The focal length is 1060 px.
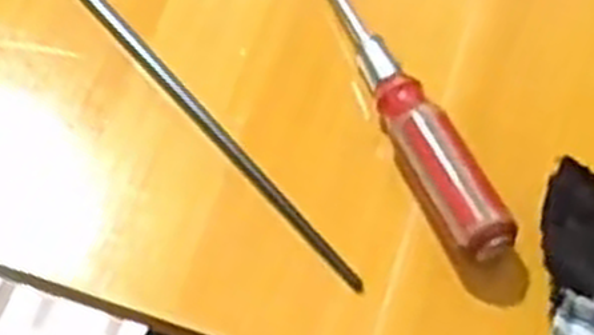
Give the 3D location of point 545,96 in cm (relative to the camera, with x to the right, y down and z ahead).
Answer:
(10.5, -3.0, 46.3)

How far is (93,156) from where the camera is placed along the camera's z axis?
0.446m

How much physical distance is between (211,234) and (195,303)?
1.14 inches

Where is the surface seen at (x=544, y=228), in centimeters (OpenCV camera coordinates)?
(9.3, 2.3, 41.4)

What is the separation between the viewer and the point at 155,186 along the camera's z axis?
44.0 cm

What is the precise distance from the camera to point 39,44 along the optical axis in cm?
47.0

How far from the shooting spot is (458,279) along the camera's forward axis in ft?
1.363

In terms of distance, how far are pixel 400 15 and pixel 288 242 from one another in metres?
0.128

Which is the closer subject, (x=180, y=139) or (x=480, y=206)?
(x=480, y=206)

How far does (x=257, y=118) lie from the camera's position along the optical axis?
0.461m

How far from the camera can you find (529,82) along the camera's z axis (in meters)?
0.467

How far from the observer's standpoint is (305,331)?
0.411 meters

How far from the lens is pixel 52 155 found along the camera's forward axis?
446mm

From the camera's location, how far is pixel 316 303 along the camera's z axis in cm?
41.5

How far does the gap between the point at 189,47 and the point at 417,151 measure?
0.387ft

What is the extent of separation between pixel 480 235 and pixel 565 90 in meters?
0.096

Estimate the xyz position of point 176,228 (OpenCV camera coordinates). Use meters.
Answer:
(-0.049, 0.025, 0.432)

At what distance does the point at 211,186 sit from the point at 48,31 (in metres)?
0.109

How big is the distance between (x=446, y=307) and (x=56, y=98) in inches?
7.33
